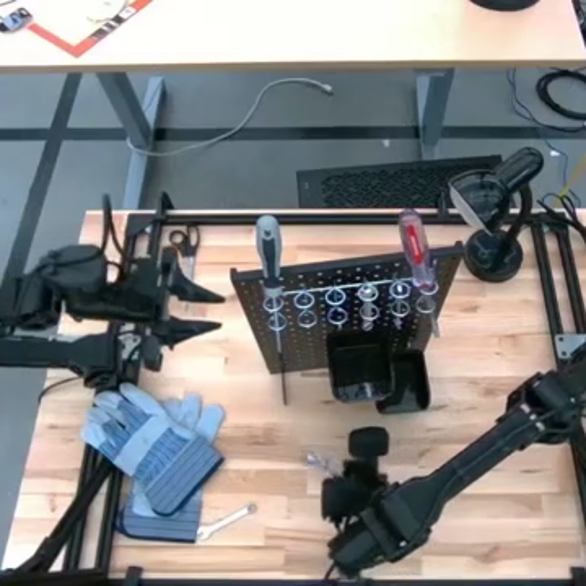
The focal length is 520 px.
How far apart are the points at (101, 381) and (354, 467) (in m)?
0.48
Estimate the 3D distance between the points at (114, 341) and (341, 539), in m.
0.53
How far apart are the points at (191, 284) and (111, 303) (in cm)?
11.1
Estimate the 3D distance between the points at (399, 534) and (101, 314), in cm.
49.0
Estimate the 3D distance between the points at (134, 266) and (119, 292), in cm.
4.4
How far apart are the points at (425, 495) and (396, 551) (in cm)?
9.4
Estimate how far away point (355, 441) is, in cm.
80.0
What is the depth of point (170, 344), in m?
0.72
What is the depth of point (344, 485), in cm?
76.9
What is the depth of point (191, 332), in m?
0.74
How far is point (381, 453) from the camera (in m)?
0.81
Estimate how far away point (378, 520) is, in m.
0.69
